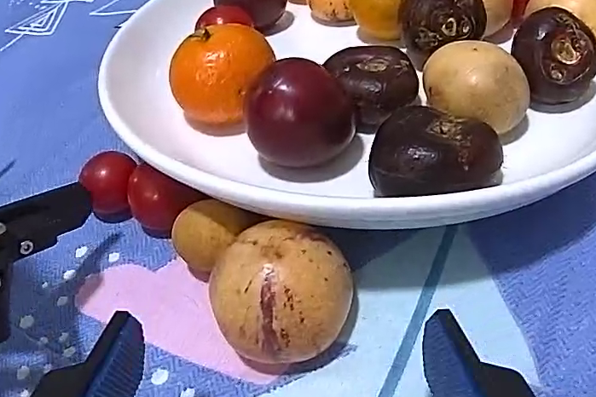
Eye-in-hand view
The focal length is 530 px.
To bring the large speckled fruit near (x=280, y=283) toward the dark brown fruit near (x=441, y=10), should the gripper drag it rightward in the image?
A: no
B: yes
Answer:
B
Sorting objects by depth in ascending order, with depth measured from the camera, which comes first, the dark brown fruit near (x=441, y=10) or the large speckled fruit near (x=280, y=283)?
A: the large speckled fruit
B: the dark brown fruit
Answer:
A
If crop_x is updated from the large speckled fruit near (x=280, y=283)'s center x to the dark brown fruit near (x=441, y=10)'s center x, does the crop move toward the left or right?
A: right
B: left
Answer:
A
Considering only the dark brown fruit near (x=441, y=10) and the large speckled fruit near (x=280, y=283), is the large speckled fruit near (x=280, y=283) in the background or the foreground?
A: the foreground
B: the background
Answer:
A
